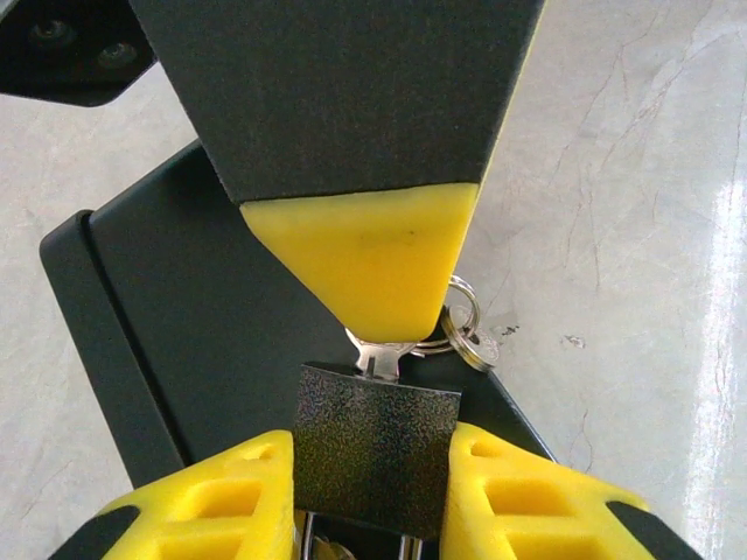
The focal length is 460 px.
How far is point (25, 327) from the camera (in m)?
0.34
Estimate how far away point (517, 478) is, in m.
0.07
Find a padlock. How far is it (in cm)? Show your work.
Location: (376, 434)
Endpoints: (358, 523), (381, 381)
Span in pixels = √((381 - 358)² + (523 - 381)²) = 144 px
Actual span ≈ 2.6 cm
Distance from the camera = focal length × actual span / span in pixels = 460 × 2.6 / 144 = 8.3 cm
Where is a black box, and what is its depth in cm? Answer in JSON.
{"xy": [176, 340], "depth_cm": 11.9}
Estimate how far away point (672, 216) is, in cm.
26.0
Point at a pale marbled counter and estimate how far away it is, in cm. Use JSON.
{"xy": [632, 175], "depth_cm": 27.0}
